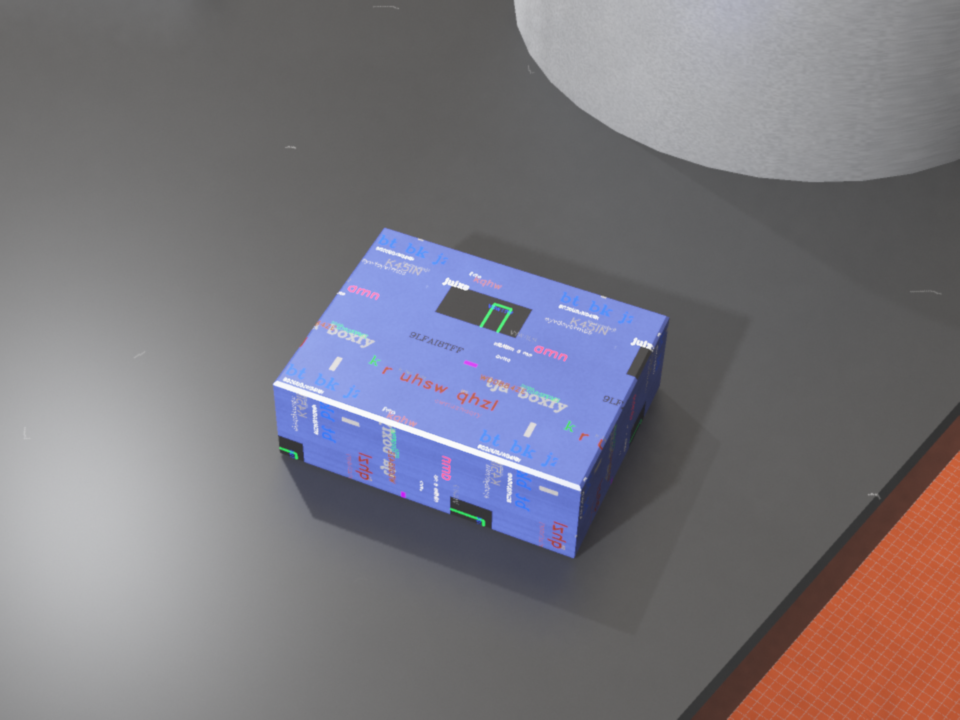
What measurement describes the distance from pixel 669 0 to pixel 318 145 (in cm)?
12.4

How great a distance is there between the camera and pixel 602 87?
0.562m

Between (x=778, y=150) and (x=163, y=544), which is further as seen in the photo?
(x=778, y=150)

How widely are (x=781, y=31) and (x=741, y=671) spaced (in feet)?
0.637

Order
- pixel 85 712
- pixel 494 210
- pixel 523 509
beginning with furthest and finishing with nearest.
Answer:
pixel 494 210
pixel 523 509
pixel 85 712

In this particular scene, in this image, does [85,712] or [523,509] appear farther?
[523,509]

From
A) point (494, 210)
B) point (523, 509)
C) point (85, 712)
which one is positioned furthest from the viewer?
point (494, 210)

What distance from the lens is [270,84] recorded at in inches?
22.92

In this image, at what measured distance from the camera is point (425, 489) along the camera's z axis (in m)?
0.453

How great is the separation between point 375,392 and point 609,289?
3.98 inches

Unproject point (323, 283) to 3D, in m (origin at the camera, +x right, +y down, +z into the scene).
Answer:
(-0.047, -0.023, 0.516)

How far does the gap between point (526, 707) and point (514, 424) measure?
0.072 meters

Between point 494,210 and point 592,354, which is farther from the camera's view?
point 494,210

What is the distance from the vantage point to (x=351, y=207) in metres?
0.540

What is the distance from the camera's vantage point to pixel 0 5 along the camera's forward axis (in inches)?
24.02

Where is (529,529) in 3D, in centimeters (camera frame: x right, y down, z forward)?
(1.3, 4.4, 44.6)

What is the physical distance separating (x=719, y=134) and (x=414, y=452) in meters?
0.168

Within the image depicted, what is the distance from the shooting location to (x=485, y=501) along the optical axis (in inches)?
17.53

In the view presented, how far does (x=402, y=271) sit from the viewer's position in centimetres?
47.8

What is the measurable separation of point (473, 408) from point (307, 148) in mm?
152

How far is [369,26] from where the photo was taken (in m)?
0.606

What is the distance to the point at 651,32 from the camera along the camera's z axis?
0.532m

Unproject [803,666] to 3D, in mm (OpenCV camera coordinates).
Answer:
(261, 247, 1383)
